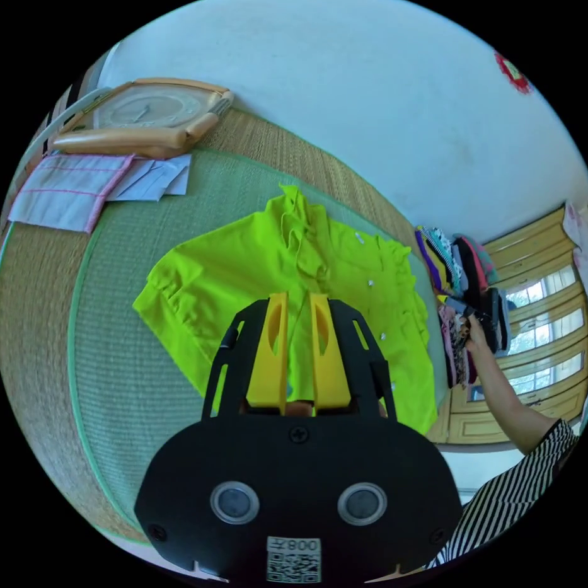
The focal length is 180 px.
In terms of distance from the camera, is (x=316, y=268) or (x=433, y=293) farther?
(x=433, y=293)

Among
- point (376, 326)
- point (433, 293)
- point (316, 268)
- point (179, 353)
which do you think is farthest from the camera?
point (433, 293)

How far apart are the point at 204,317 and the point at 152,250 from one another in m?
0.122

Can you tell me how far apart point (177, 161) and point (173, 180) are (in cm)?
6.0

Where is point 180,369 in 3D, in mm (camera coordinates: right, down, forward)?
(-138, 90, 178)

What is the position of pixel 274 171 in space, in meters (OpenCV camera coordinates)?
(-0.048, -0.294, 0.369)

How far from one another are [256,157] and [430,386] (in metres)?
0.909

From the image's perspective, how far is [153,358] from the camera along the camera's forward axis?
0.534 ft

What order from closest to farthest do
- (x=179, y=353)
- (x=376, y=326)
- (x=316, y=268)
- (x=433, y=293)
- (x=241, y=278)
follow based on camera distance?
(x=179, y=353), (x=241, y=278), (x=316, y=268), (x=376, y=326), (x=433, y=293)

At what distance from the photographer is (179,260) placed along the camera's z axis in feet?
0.658

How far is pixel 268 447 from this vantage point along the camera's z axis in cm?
4.1

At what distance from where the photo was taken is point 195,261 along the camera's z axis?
215 millimetres

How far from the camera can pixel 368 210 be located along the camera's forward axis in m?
0.587

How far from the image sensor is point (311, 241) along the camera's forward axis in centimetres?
33.1

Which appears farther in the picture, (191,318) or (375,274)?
(375,274)

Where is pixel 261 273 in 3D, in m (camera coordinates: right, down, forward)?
(-0.049, -0.031, 0.269)

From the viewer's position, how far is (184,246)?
213mm

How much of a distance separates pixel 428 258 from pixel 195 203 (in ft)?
3.660

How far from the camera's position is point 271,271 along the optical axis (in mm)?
278

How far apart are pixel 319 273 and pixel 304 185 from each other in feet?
0.844

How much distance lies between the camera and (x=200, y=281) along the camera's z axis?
21.0 centimetres

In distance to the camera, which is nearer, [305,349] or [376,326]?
[305,349]

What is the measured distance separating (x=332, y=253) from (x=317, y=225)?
6.6 cm
